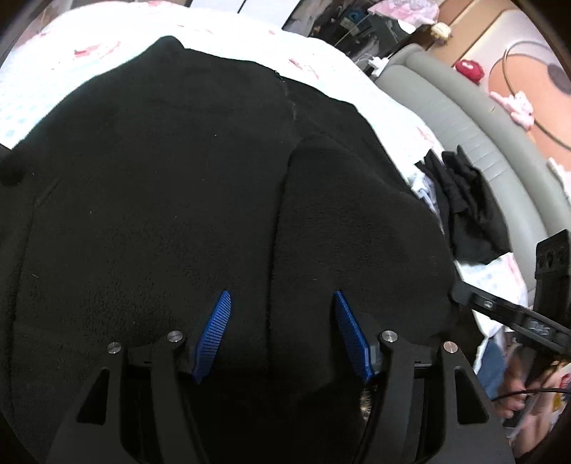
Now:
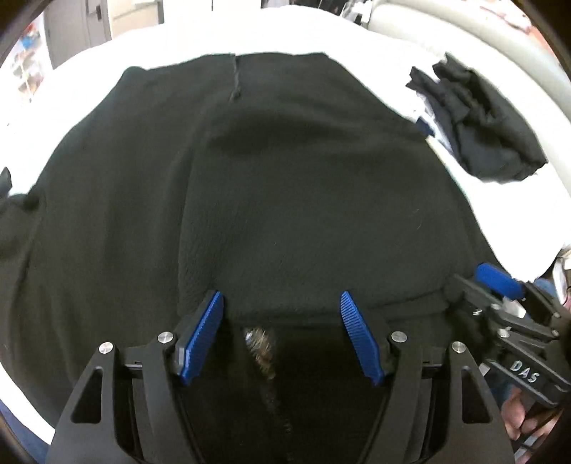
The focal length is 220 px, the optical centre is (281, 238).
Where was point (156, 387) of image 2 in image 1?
on the gripper
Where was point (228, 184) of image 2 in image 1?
[311, 242]
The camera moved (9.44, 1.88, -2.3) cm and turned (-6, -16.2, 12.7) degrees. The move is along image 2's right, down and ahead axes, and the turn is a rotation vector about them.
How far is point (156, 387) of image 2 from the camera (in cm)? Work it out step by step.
Match in image 1: it moves with the camera, so can't triangulate
Depth ≈ 4.7 cm
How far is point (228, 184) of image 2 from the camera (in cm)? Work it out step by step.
Match in image 1: (311, 242)
Lens distortion: small
With the camera's turn undone = (311, 242) rotated by (6, 16.2, -12.7) degrees = (376, 204)
Disparity in x = 376 − 228 = 148 px
Pixels from centre = 376 − 281 = 95 px
Depth = (focal length × move right − pixels from centre × move ahead) / disparity = (220 × 9.44 − 95 × (-2.3)) / 148 = (2076.8 − (-218.5)) / 148 = 2295.3 / 148 = 15.5 cm
